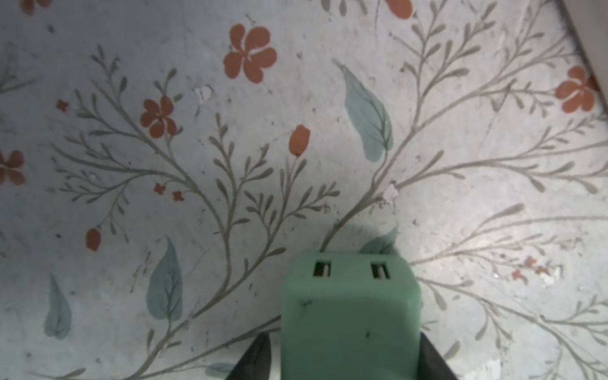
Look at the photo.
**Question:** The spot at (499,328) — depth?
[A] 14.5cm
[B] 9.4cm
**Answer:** [B] 9.4cm

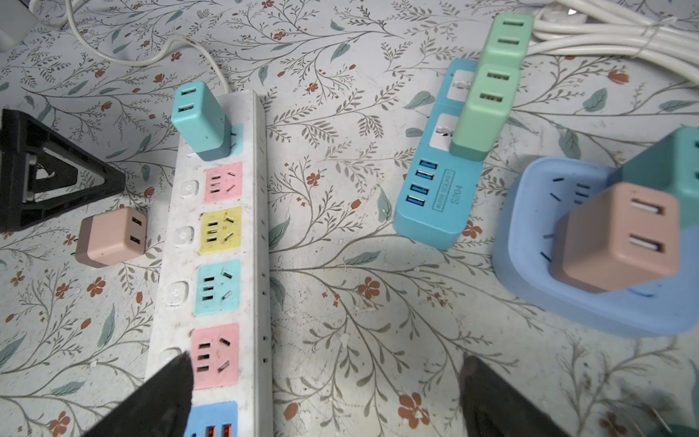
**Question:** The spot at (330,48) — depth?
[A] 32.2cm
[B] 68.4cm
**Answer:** [A] 32.2cm

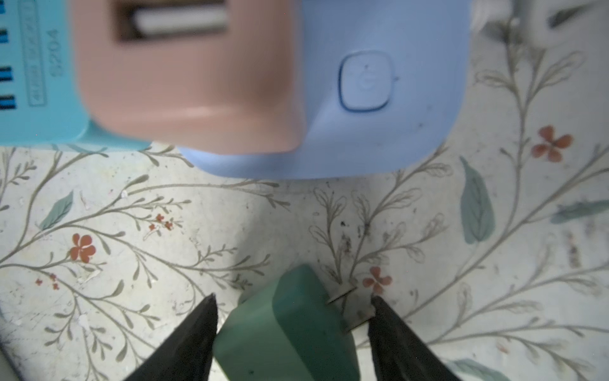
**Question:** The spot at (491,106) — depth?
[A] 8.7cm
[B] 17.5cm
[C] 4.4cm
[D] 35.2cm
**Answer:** [A] 8.7cm

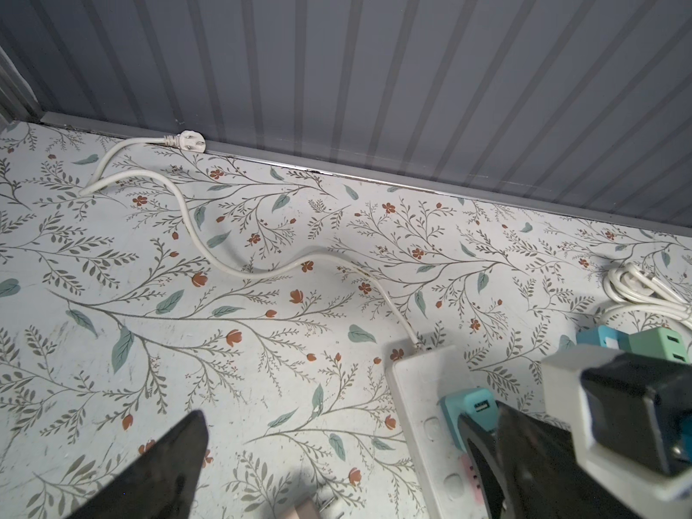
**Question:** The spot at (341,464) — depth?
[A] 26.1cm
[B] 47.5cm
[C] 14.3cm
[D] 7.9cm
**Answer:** [A] 26.1cm

